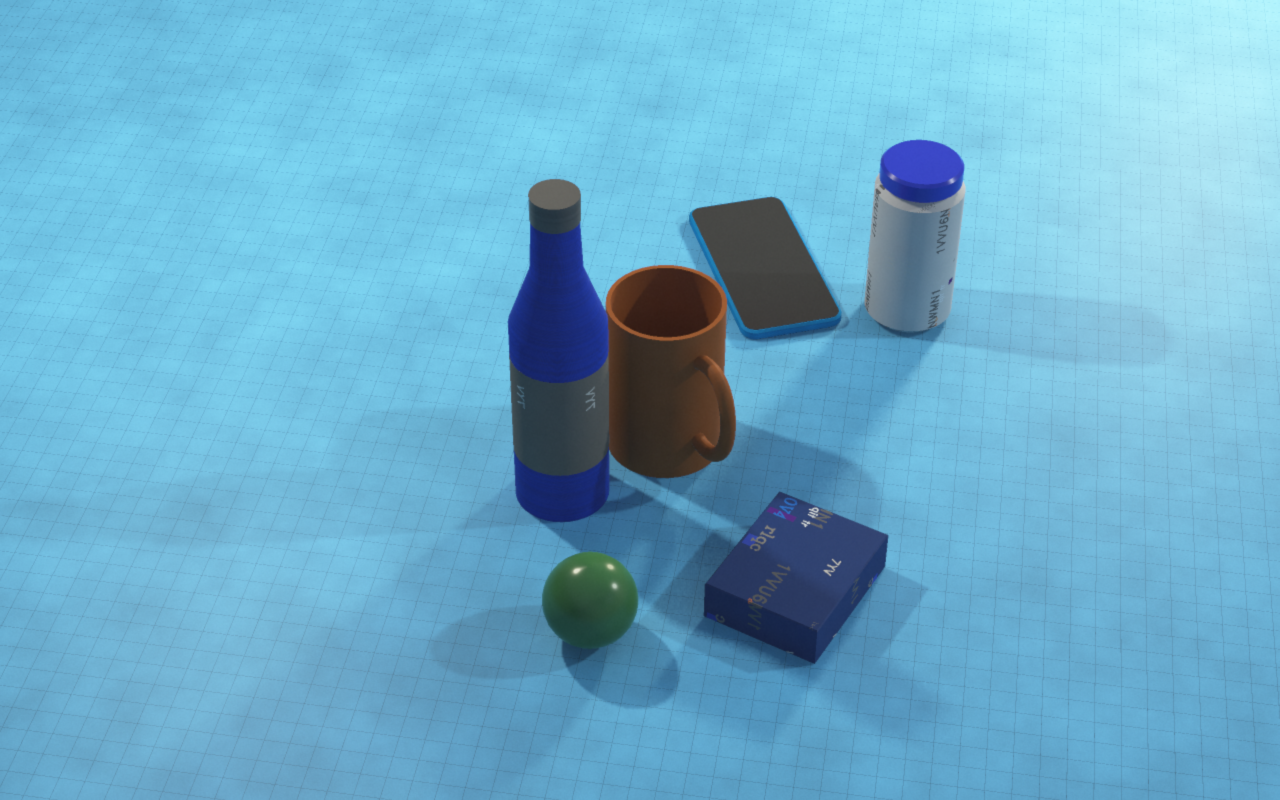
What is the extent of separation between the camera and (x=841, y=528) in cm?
135.0

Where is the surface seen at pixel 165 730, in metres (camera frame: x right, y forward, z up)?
(-0.270, 1.265, -0.188)

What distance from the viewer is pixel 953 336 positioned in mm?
1534

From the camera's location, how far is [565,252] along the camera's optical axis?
1275mm

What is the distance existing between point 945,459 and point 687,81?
1.556ft

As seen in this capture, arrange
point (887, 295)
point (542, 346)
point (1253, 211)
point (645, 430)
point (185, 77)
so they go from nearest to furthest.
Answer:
point (542, 346) < point (645, 430) < point (887, 295) < point (1253, 211) < point (185, 77)

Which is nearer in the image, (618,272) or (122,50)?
(618,272)

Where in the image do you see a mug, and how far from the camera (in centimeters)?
[668, 375], 136.8 centimeters

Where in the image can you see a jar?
(915,235)

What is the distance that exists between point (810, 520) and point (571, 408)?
0.531 ft

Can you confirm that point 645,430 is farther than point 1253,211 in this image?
No

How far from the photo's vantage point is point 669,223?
1.632m

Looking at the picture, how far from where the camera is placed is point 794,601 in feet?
4.276

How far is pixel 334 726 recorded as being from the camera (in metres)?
1.267

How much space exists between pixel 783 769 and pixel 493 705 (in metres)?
0.171

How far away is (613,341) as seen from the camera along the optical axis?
4.511 feet

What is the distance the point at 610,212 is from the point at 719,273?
115 millimetres

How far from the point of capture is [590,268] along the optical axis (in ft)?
5.219

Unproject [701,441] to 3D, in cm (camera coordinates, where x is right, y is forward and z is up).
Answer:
(3.9, 140.5, -2.6)
